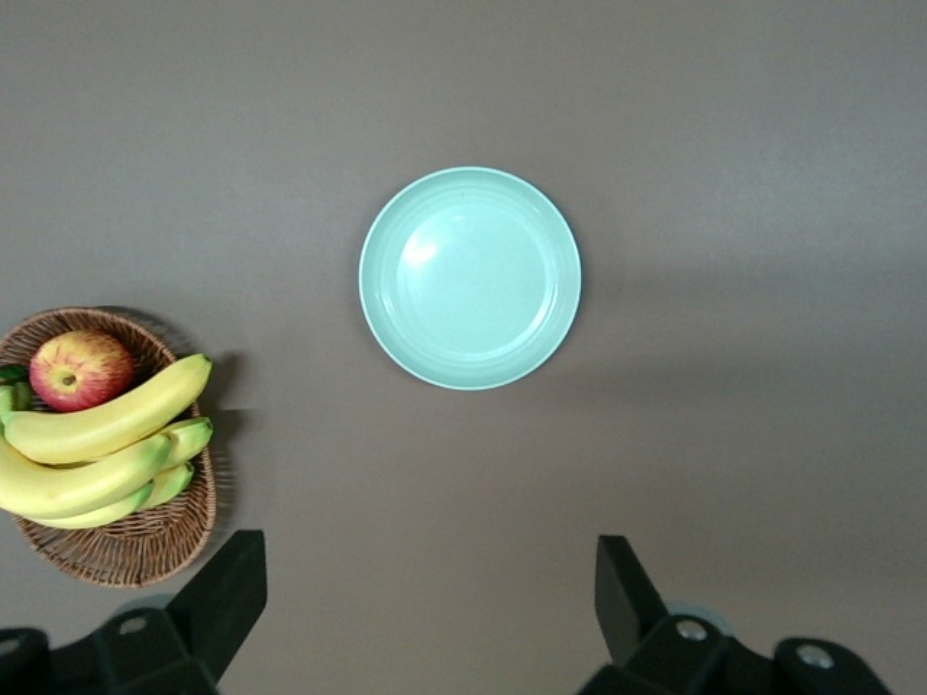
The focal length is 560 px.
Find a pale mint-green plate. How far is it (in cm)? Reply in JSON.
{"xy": [468, 257], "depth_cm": 51.8}
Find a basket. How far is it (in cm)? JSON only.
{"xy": [142, 549], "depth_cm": 56.4}
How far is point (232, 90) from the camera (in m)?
0.498
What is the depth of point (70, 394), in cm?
47.5
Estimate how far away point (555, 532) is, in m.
0.570
